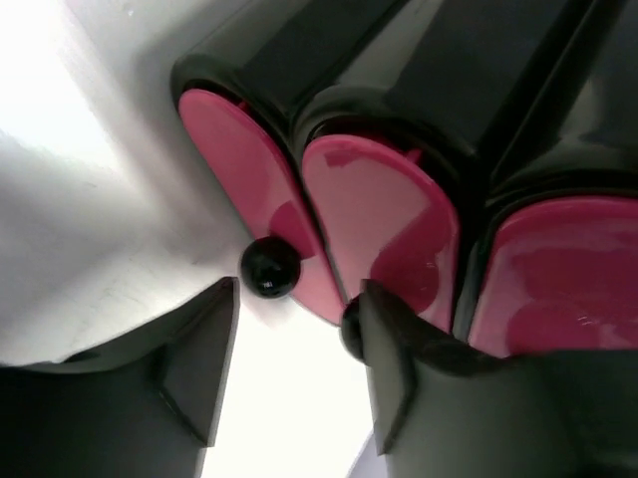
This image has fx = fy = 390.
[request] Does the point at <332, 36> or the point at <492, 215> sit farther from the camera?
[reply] The point at <332, 36>.
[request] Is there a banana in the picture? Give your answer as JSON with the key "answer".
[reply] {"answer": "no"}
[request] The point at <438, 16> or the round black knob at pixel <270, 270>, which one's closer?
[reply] The point at <438, 16>.
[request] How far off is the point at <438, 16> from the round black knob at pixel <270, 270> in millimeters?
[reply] 116 mm.
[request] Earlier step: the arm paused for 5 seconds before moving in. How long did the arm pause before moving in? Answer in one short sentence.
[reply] The arm paused for 5 seconds.
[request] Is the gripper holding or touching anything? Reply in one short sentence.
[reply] The gripper's right finger appears to be at or very near a round black knob, but nothing is clearly held between the fingers.
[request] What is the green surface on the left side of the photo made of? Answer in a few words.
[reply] It's white, not green; material unclear.
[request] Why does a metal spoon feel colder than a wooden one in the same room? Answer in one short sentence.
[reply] Metal conducts heat away from your hand faster than wood does.
